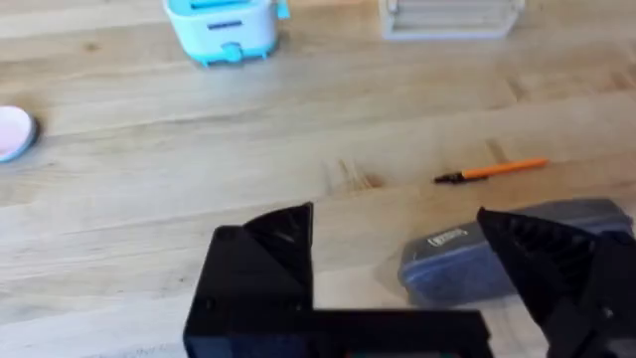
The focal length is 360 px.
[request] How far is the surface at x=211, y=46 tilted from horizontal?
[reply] 85 degrees.
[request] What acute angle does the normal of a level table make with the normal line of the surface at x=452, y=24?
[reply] 18 degrees.
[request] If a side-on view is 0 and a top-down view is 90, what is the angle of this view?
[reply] 64 degrees.
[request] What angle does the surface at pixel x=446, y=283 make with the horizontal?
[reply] 60 degrees.
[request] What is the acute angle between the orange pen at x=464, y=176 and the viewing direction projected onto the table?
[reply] 83 degrees.
